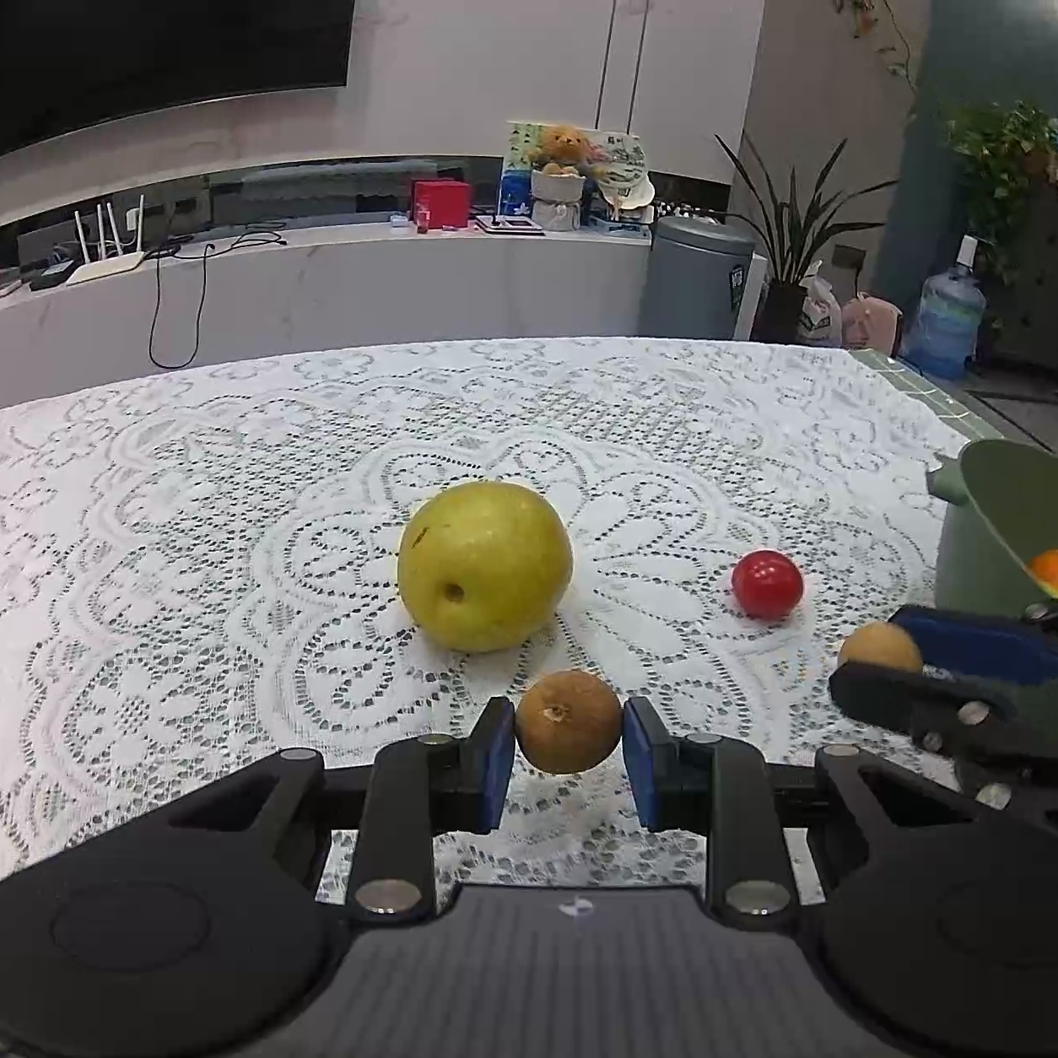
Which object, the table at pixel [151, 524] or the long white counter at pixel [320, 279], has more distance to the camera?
The long white counter
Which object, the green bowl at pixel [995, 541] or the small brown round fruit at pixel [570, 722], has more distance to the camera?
The green bowl
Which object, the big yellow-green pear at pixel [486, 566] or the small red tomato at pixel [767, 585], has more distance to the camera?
The small red tomato
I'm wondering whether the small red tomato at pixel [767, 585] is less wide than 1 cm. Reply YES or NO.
NO
